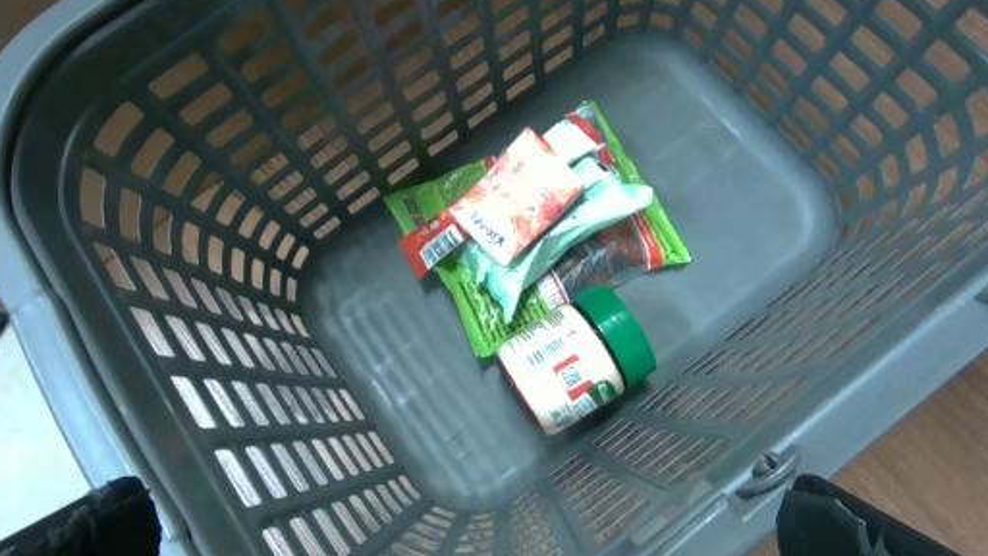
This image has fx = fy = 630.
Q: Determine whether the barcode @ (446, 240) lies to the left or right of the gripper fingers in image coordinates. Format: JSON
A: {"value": "left"}
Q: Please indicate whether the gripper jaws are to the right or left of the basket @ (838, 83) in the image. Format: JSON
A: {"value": "left"}
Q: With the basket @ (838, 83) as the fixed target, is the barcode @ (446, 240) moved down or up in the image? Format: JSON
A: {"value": "up"}
